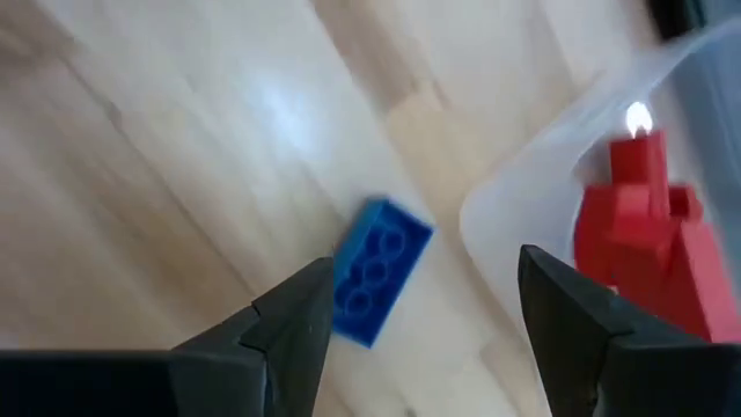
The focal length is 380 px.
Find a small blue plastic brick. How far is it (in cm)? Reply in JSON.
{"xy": [387, 239], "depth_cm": 18.2}
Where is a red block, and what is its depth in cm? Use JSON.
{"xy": [637, 154], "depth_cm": 22.5}
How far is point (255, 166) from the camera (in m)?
0.17
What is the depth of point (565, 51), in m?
0.23
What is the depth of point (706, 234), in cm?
19.0
